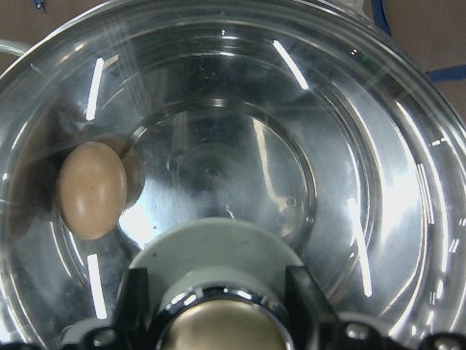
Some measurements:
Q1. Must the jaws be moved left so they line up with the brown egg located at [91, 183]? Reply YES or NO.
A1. YES

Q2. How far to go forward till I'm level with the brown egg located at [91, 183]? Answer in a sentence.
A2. The forward offset of the brown egg located at [91, 183] from the gripper's fingertips along the gripper's axis is 0.103 meters.

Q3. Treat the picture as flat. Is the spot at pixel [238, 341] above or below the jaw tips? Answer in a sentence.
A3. In the picture, the spot at pixel [238, 341] is below the jaw tips.

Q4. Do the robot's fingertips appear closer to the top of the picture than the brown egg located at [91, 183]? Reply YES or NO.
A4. NO.

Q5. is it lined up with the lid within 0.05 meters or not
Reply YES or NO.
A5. NO

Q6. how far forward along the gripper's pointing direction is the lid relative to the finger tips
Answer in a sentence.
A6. The axial distance from the jaws to the lid is 0.123 meters.

